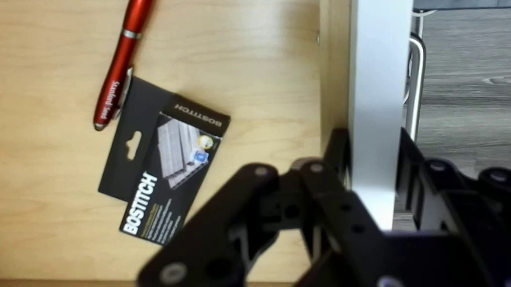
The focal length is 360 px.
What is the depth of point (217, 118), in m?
0.248
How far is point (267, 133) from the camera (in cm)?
26.3
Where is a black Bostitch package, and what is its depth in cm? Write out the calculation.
Position in the image: (153, 180)
Opposite edges: (125, 232), (182, 97)
Apparent size = sqrt((182 - 125)^2 + (232 - 97)^2) = 147 px
True size ≈ 10.8 cm
Distance from the camera = focal length * true size / apparent size = 360 * 10.8 / 147 = 26.4 cm
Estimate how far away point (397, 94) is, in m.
0.131
